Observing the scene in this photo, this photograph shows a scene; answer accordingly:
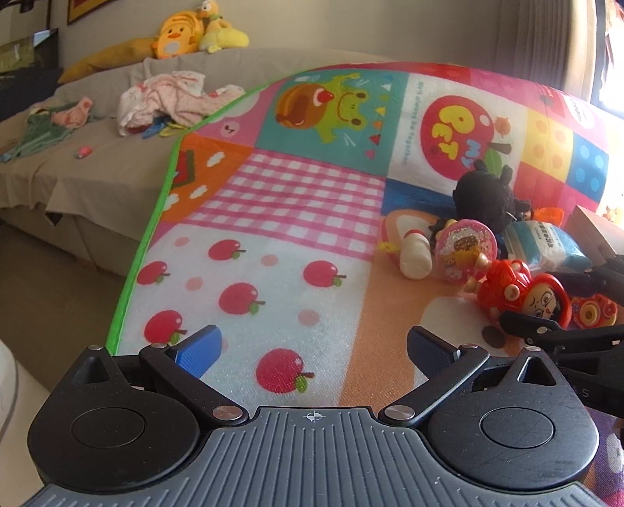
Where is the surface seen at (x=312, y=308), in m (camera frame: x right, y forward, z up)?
(0.000, 0.200, -0.035)

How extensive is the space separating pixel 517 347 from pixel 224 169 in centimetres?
39.5

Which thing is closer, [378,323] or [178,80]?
[378,323]

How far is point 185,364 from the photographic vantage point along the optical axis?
9.7 centimetres

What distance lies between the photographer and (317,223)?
287mm

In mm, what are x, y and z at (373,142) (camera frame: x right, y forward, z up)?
(87, 386, 163)

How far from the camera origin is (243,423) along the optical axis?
2.31 inches

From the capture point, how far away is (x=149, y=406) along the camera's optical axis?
5.7 centimetres

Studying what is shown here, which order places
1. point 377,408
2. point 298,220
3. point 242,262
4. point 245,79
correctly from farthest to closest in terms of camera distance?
1. point 245,79
2. point 298,220
3. point 242,262
4. point 377,408

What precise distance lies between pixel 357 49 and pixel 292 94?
850 mm

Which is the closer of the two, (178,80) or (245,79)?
(178,80)

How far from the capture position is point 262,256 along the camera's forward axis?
0.791 ft

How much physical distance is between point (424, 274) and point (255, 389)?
0.508ft

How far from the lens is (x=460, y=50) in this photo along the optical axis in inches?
33.99

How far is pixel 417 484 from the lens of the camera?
0.04 meters

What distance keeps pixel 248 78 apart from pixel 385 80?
75.7 cm

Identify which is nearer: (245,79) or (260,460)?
(260,460)

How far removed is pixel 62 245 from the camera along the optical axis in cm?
85.3

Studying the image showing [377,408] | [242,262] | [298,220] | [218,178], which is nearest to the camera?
[377,408]

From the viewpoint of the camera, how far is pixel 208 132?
41.8 centimetres

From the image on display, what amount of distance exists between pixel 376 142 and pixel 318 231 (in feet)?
0.64

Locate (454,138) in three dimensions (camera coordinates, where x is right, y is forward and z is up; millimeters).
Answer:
(206, 361, 172)

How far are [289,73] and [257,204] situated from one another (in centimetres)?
83.9
